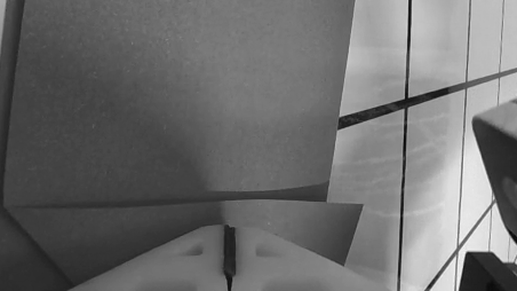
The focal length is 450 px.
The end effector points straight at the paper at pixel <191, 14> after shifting 0.8 cm to the left and 4.5 cm up.
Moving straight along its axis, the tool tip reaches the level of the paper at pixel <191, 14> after 1.7 cm.
